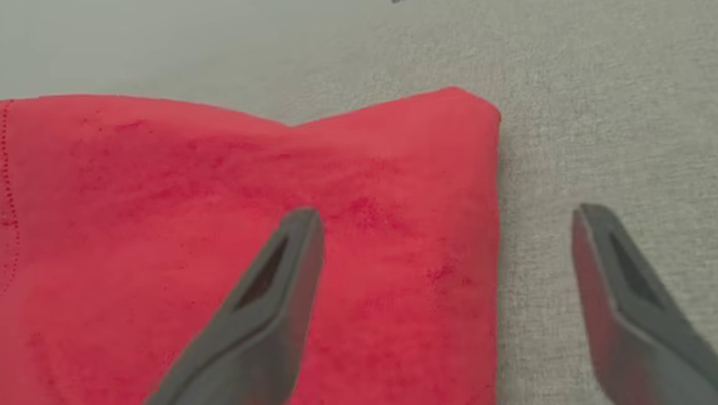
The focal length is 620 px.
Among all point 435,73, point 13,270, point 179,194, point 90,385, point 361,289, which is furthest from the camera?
point 435,73

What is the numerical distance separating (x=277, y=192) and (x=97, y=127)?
0.253 ft

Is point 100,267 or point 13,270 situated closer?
point 100,267

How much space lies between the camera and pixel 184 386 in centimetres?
7.5

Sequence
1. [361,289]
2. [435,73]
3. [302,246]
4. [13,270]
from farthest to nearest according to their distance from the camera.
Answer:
1. [435,73]
2. [13,270]
3. [361,289]
4. [302,246]

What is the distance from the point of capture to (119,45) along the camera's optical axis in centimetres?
85.0

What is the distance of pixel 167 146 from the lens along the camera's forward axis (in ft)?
0.734

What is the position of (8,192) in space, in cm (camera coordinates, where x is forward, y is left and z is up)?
(25.4, 13.3, 0.4)

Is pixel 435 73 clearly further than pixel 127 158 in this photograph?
Yes

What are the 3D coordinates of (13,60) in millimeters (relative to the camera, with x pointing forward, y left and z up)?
(915, 481, 200)

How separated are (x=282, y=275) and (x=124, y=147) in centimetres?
16.0

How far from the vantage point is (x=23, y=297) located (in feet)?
0.751

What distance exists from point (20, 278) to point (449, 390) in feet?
0.562

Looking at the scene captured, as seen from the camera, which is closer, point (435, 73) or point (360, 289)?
point (360, 289)

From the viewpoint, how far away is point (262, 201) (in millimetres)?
211

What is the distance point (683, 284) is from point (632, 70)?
10.7 cm

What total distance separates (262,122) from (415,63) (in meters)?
0.115

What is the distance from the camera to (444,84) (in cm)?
27.9

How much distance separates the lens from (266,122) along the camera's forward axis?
0.726 feet

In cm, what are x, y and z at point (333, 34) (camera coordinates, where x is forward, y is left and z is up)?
(39.0, 1.6, 10.6)

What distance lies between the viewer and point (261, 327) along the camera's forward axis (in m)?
0.082

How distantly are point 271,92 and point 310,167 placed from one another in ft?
0.527

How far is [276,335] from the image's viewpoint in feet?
0.272
